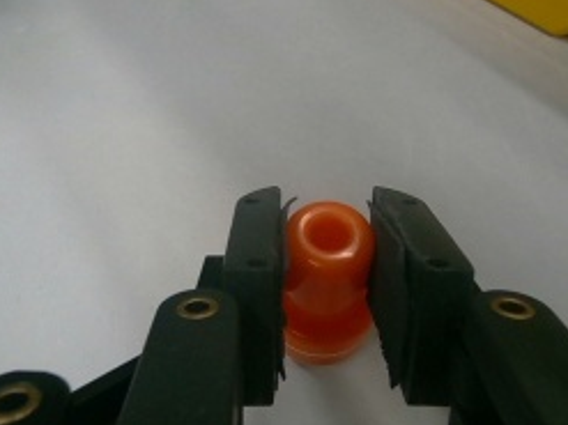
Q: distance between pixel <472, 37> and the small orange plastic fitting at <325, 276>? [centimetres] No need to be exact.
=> approx. 15 cm
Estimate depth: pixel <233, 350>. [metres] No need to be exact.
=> approx. 0.06 m
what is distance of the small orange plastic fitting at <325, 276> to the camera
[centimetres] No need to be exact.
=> approx. 9 cm
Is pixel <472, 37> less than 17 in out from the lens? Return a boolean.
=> true
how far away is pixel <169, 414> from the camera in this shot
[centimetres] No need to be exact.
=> approx. 5 cm
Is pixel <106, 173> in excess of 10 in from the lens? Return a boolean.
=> false
